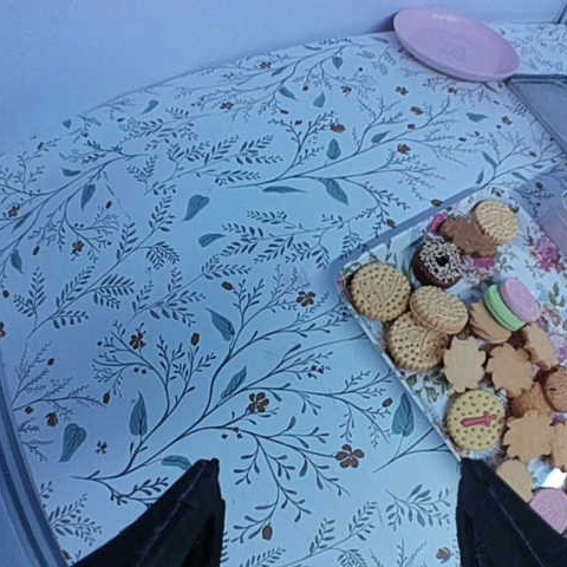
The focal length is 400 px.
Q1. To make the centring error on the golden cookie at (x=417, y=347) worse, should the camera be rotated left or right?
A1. left

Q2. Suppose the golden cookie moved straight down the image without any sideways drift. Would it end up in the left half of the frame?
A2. no

